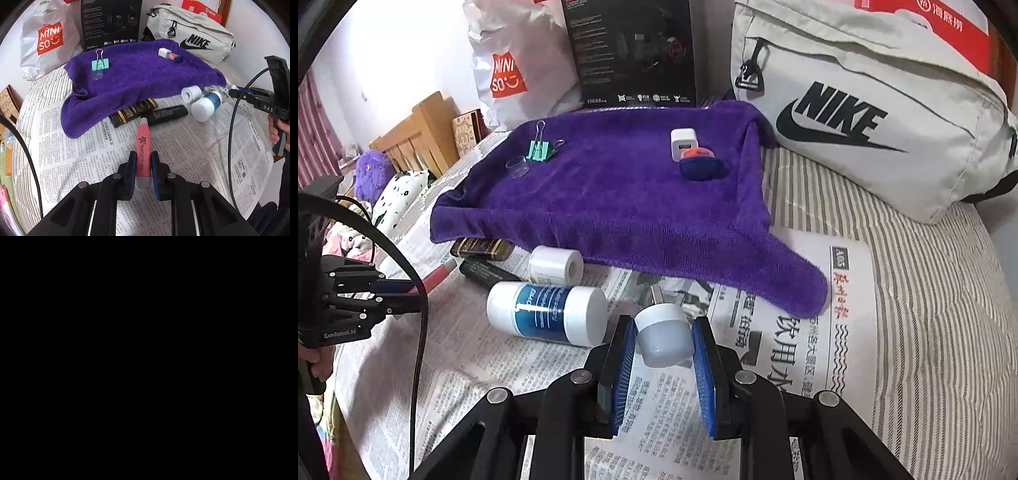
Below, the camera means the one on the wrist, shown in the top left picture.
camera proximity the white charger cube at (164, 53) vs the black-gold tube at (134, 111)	black-gold tube
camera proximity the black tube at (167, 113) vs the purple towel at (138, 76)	black tube
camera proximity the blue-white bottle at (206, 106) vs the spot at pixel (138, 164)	spot at pixel (138, 164)
